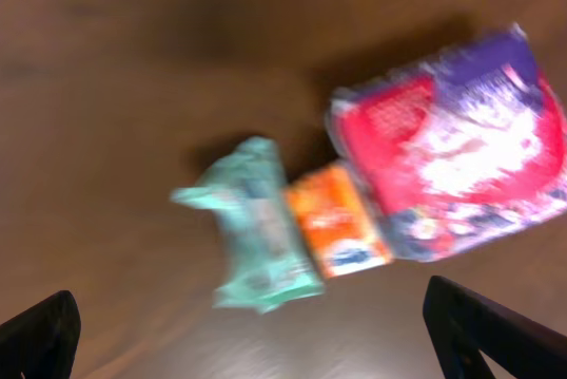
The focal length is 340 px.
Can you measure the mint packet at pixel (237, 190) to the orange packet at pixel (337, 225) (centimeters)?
7.6 cm
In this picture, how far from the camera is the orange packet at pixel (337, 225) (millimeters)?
246 mm
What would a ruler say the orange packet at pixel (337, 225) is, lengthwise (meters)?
0.078 m
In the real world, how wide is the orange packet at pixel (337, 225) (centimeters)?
4.9 cm
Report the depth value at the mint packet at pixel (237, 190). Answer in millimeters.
251 mm
